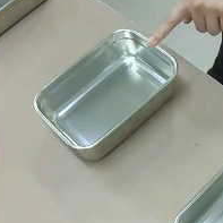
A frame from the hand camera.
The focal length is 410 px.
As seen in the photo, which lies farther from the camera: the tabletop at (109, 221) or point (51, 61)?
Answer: point (51, 61)
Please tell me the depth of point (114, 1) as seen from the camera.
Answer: 83.1 inches
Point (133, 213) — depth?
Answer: 19.8 inches
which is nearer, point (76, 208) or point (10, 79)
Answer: point (76, 208)
